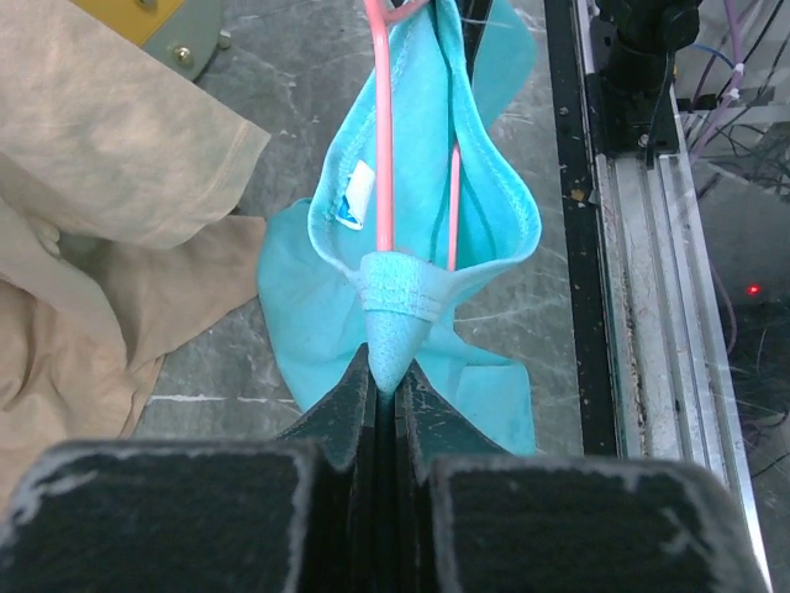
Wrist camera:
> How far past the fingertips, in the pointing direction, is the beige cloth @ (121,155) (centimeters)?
15.6 cm
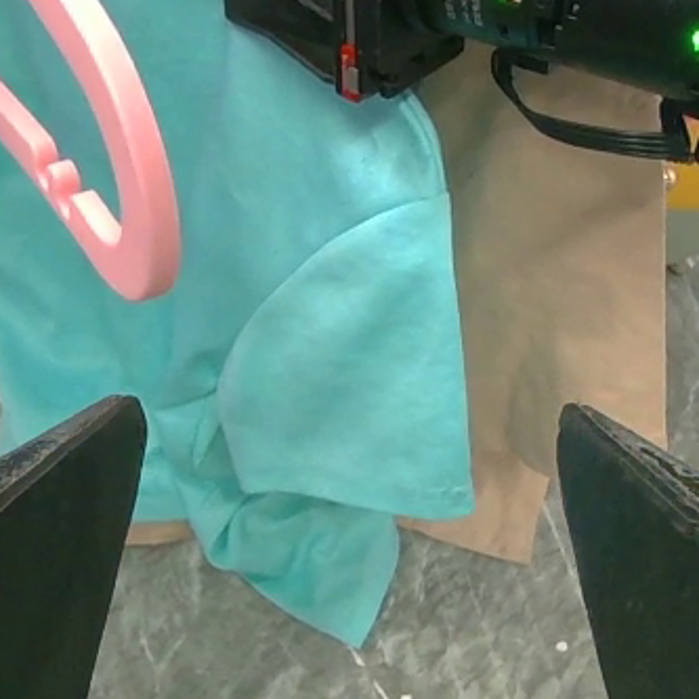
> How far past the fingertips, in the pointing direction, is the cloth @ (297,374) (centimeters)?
14.2 cm
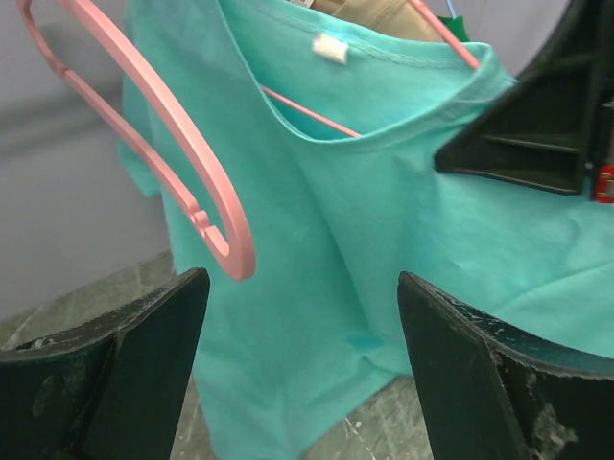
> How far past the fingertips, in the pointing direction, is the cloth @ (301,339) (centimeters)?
11.4 cm
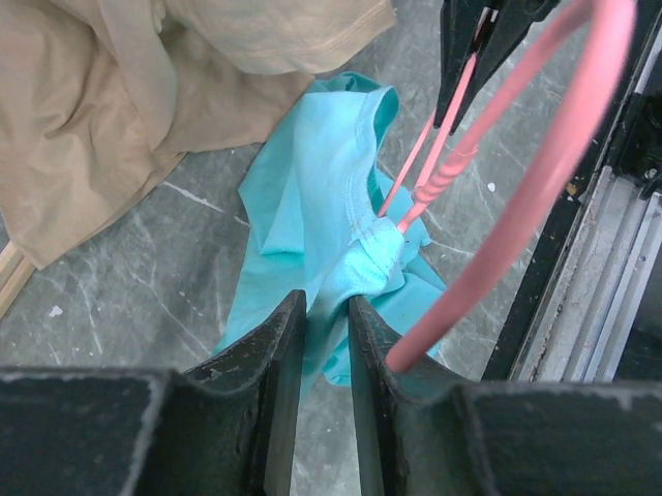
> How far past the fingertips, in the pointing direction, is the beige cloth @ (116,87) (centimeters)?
33.8 cm
